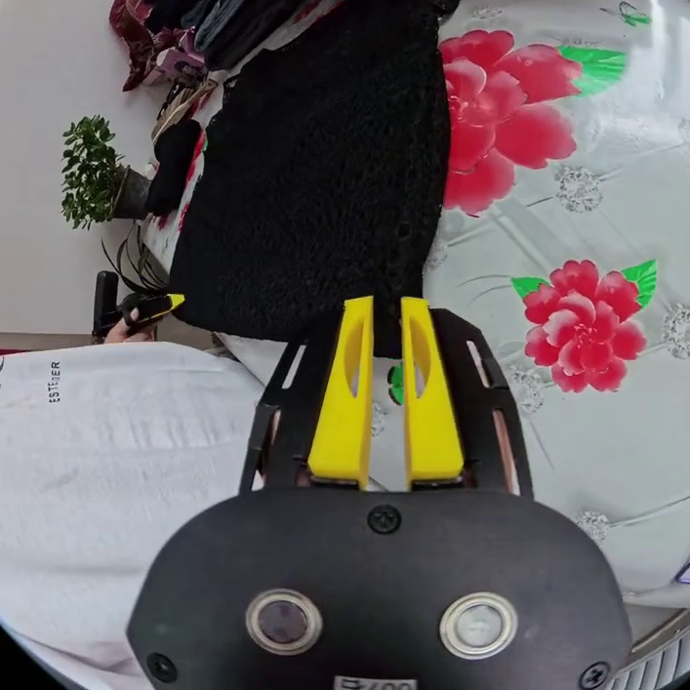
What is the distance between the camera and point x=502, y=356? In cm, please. 15.3cm.
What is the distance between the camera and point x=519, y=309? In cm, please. 14.4cm.
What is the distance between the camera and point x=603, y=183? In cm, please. 9.8cm.
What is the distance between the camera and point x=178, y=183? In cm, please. 55.8cm.
